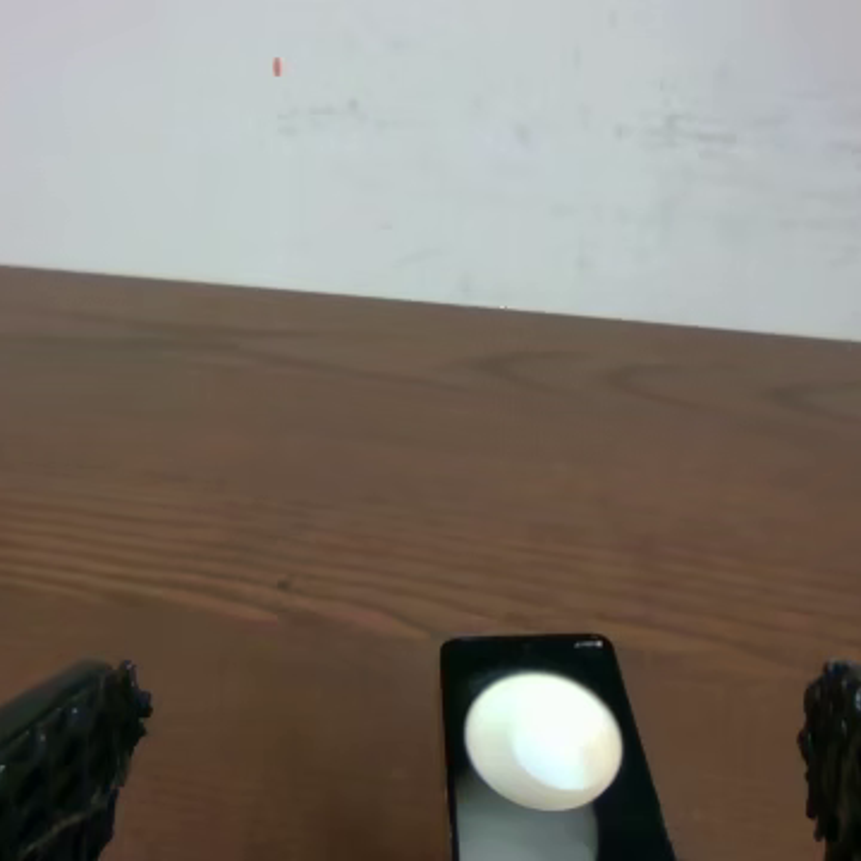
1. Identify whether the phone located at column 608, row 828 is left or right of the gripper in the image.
Right
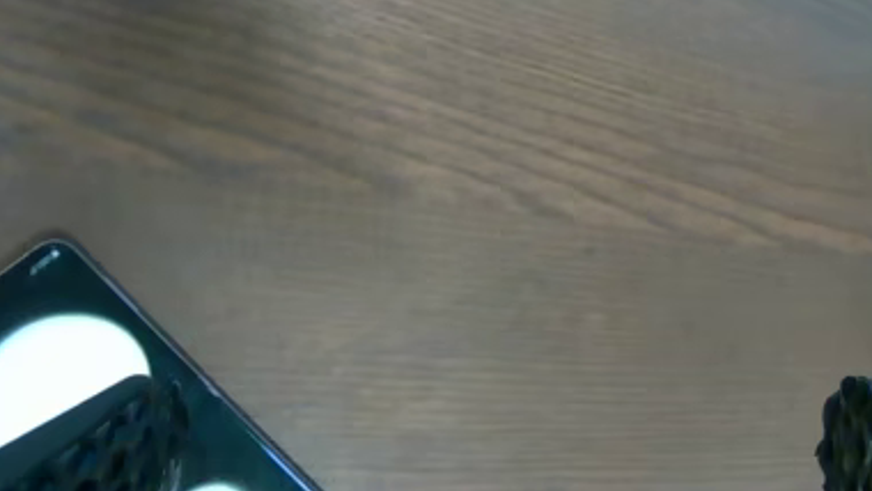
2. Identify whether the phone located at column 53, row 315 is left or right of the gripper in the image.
Left
